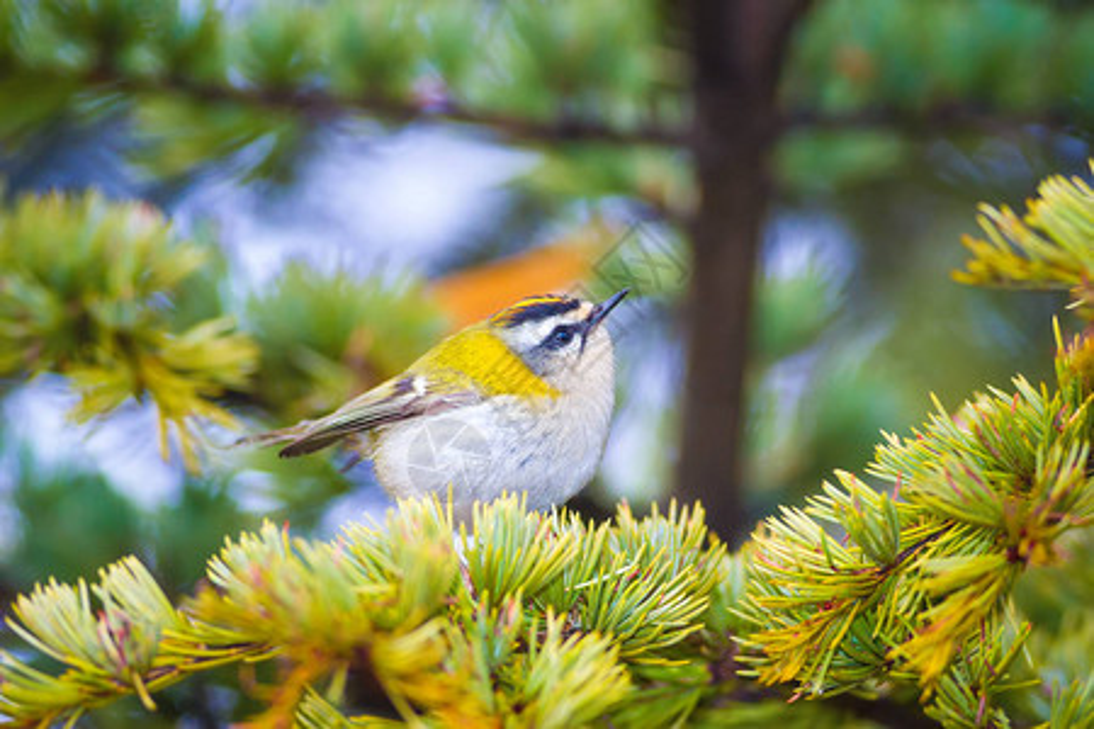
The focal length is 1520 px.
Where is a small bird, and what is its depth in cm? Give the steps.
Position in the image: (485, 411)
Opposite edges: (241, 441), (611, 368)
Span in pixels = sqrt((611 - 241)**2 + (441 - 368)**2) = 377 px
Physical span ~ 8.2 cm
Distance from the camera = focal length * physical span / span in pixels = 1520 * 8.2 / 377 = 33.1 cm
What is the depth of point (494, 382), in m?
0.337
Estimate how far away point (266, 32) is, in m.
0.369
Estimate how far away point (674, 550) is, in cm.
27.0
